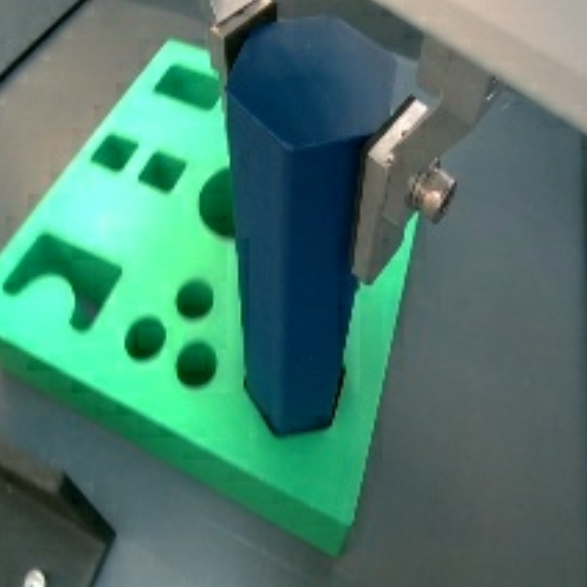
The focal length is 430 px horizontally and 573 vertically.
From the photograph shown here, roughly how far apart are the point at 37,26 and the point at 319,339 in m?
0.447

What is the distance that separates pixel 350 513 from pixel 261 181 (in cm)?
12.9

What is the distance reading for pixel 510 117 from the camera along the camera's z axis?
16.44 inches

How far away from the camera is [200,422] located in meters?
0.213

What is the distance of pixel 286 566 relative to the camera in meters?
0.231

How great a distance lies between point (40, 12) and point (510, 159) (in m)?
0.483

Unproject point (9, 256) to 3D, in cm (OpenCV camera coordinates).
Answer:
(-17.0, -1.7, 25.4)

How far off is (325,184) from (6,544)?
22.7 cm

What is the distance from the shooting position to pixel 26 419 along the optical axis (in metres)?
0.260

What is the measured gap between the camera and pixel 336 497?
200 mm

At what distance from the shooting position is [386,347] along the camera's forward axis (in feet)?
0.778

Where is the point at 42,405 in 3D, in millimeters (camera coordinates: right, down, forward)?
(-155, 52, 264)

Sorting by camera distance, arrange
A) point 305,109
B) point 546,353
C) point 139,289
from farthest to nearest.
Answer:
1. point 546,353
2. point 139,289
3. point 305,109

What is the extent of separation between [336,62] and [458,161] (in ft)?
0.968

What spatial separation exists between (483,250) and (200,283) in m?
0.221

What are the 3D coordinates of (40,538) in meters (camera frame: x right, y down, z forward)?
(-0.134, 0.097, 0.226)

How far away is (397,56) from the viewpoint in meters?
0.451

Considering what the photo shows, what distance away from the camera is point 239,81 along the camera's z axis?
0.384 ft

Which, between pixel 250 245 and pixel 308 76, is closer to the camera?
pixel 308 76

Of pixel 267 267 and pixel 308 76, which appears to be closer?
pixel 308 76

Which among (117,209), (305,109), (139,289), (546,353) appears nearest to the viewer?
(305,109)

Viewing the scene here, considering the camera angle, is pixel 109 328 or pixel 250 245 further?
pixel 109 328

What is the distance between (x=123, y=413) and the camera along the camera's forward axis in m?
0.227
